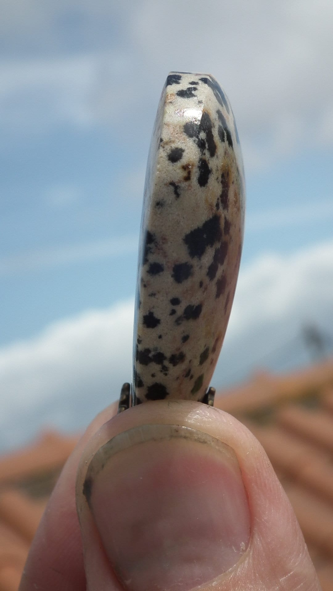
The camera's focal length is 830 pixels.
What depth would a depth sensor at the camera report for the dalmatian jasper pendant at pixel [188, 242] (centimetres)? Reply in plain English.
The depth of the dalmatian jasper pendant at pixel [188, 242] is 7.9 centimetres.
